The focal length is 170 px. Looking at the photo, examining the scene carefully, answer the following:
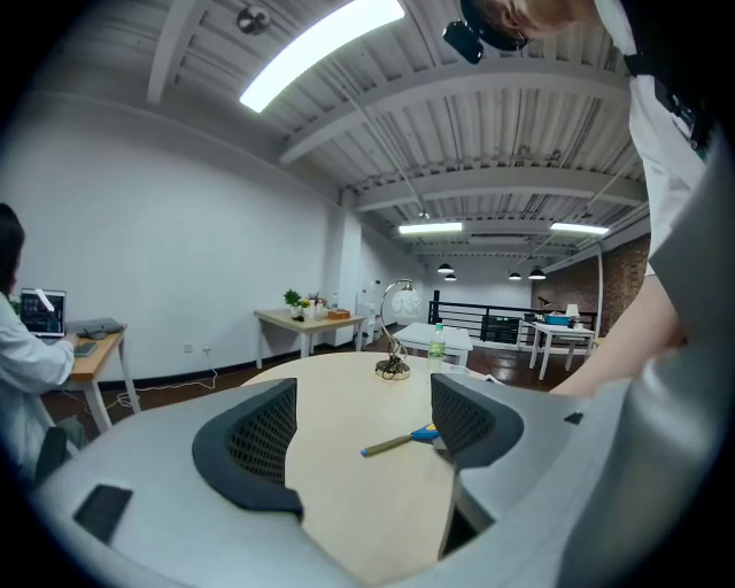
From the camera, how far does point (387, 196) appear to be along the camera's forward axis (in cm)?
274.1

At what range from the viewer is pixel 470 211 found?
3325 millimetres

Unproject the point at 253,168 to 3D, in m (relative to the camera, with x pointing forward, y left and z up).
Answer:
(1.594, 1.333, 1.483)

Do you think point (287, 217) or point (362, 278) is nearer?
point (287, 217)

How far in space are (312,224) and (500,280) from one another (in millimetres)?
5561

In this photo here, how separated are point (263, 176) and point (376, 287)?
357.9cm

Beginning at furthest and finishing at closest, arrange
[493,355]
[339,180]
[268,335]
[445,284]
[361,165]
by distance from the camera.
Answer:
1. [445,284]
2. [493,355]
3. [339,180]
4. [361,165]
5. [268,335]

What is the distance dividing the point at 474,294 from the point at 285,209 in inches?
222.95

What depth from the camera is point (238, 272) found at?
1.71 meters

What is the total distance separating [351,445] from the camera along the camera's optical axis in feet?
0.99

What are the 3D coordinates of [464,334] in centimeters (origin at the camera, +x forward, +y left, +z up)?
(147.9, -94.3, -40.6)

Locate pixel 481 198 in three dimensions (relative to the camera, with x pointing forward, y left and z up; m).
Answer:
(2.704, -2.239, 1.801)

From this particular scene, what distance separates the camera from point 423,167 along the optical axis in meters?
2.20

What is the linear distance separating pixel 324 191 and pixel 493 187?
2.57 meters

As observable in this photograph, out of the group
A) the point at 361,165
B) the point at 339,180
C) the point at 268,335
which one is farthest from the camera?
the point at 339,180

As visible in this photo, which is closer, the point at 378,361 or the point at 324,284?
the point at 378,361

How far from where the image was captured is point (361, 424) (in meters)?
0.37

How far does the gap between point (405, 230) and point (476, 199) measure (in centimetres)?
154.3

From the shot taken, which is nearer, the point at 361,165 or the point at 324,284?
the point at 361,165

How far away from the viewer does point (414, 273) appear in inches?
232.09

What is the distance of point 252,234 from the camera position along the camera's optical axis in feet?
5.84

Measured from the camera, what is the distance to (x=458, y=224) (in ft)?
9.28

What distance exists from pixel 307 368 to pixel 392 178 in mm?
3013
